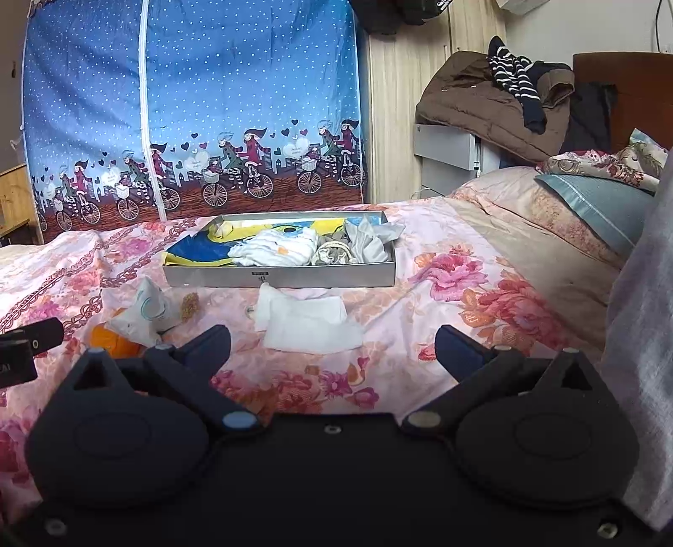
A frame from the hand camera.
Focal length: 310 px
the point at (334, 200) camera depth (inches) = 48
which farther the point at (226, 481) vs the point at (476, 319) = point at (476, 319)
depth reading for the folded white cloth near (307, 322) (inches) = 12
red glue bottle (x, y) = Not found.
